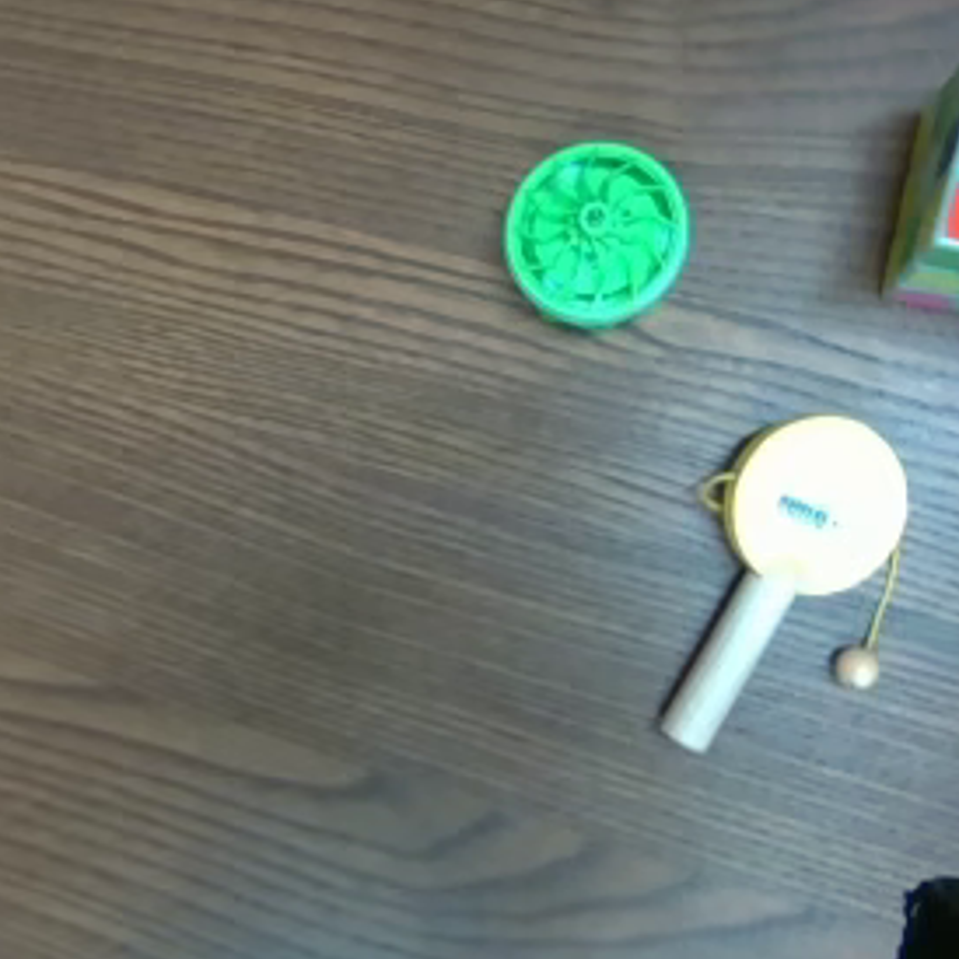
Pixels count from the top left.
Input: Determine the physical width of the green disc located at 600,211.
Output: 0.051 m
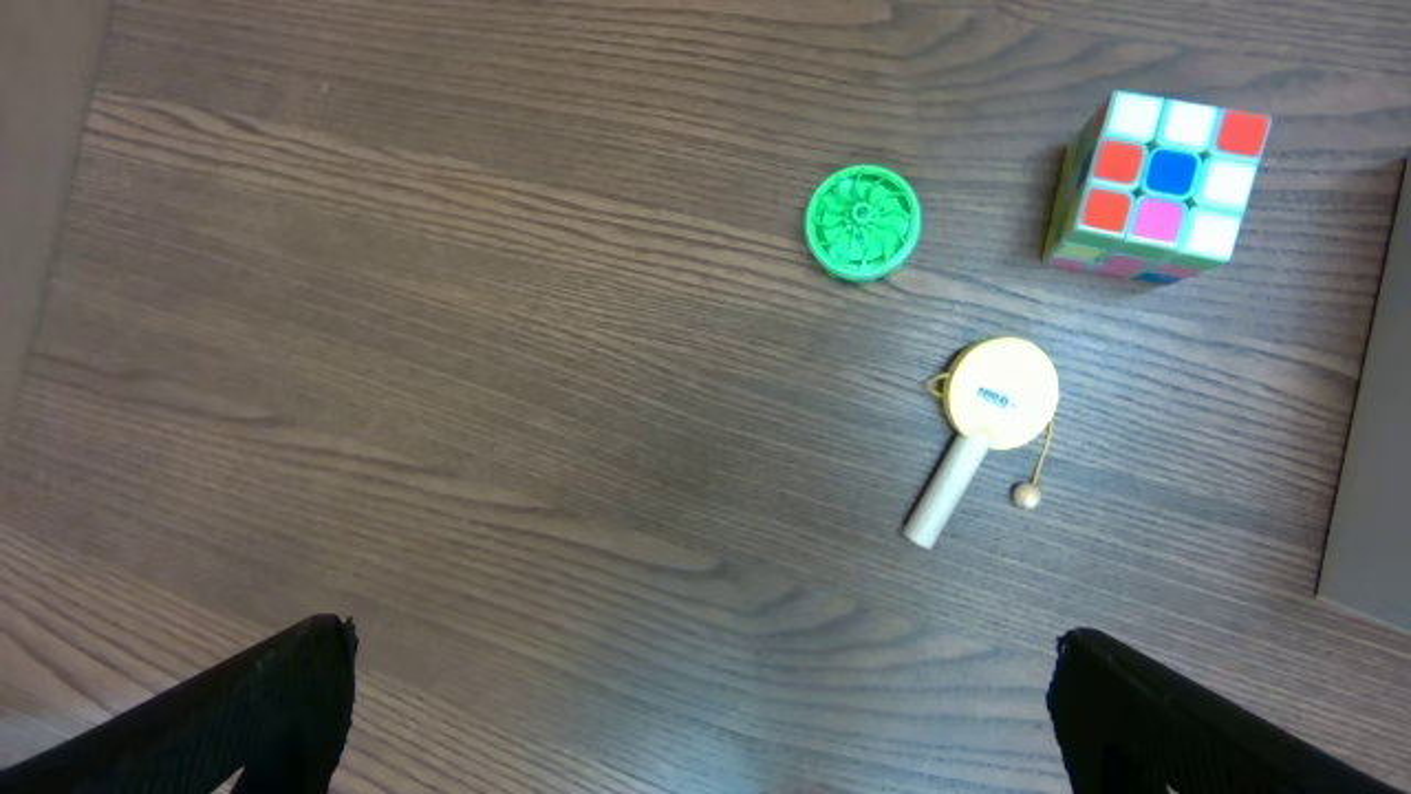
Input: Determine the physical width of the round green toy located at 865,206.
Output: 0.051 m
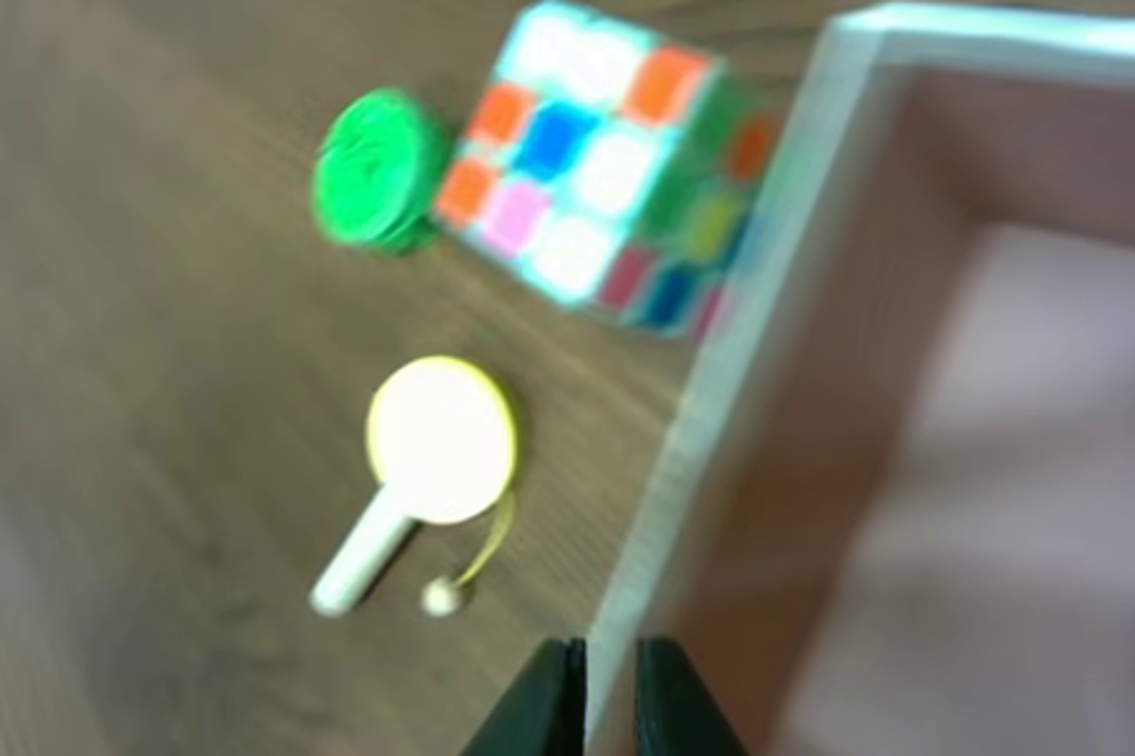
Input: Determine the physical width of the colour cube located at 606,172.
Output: 0.070 m
